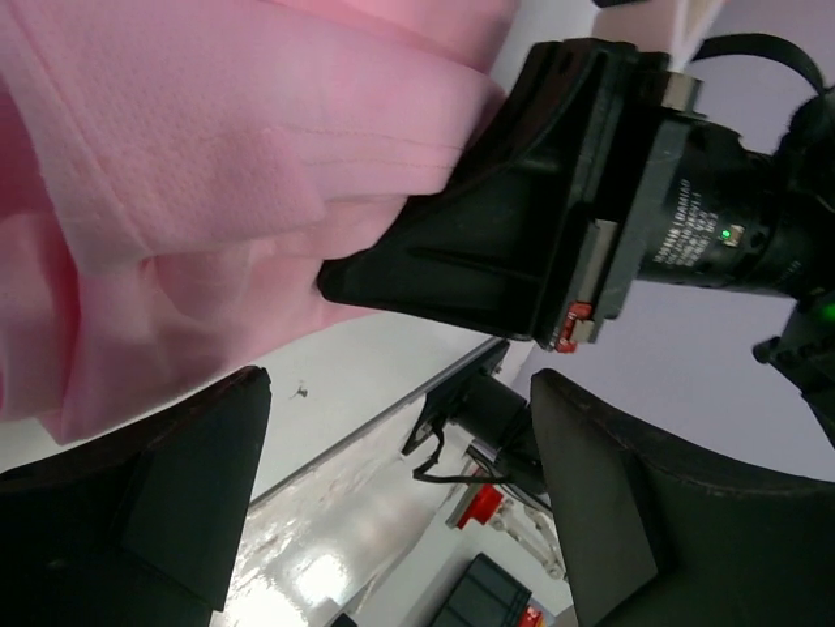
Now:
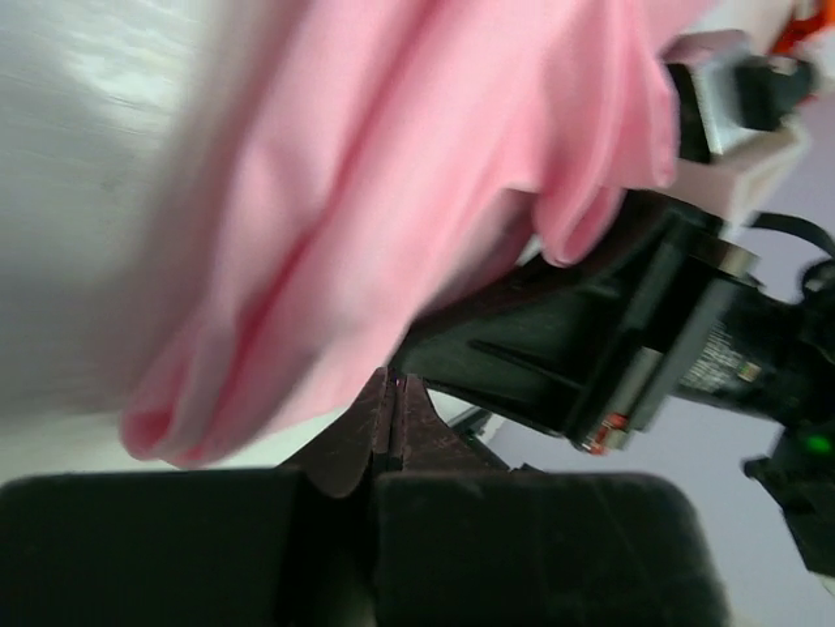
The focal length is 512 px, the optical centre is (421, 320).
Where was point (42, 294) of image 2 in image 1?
out of view
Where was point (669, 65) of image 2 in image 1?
out of view
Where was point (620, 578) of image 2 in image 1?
on the gripper
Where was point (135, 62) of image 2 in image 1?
out of view
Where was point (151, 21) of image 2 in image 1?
out of view
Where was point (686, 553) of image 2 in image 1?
on the gripper
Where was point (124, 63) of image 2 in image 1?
out of view
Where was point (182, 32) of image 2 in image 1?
out of view
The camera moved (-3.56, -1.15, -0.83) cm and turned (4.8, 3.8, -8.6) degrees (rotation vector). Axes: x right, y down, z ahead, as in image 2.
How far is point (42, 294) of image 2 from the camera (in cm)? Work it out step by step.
In image 1: out of view, so can't triangulate
Estimated depth ≈ 8.4 cm
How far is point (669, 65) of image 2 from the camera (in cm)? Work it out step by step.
In image 1: out of view, so can't triangulate
Estimated depth ≈ 17.7 cm
